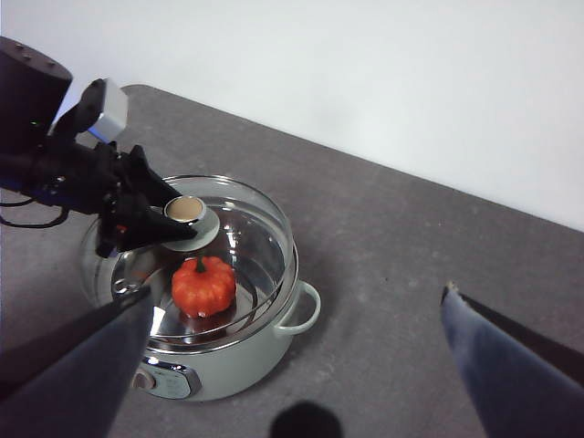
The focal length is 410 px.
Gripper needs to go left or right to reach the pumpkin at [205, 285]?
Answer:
left
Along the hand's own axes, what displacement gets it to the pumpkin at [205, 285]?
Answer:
left: 11.6 cm, down: 19.3 cm, forward: 33.5 cm
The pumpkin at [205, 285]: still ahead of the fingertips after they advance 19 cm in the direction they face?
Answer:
yes
